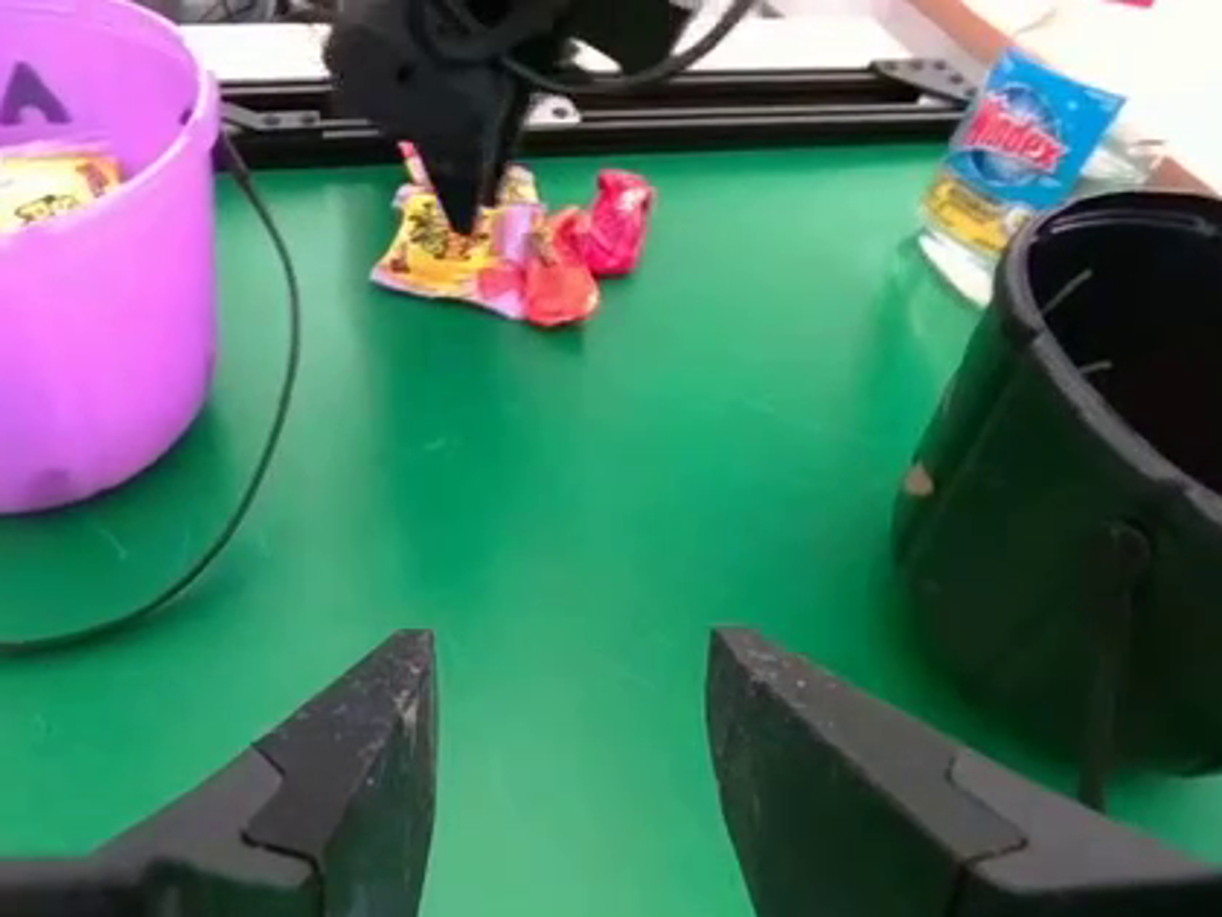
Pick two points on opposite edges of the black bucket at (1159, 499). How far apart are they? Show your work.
Actual size: about 19.4 cm
Edge pixels: (1153, 193), (1153, 767)
Size in the image = 767 - 193 = 574 px
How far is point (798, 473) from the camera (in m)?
0.41
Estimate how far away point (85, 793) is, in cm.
29.3
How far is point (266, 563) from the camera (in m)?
0.36
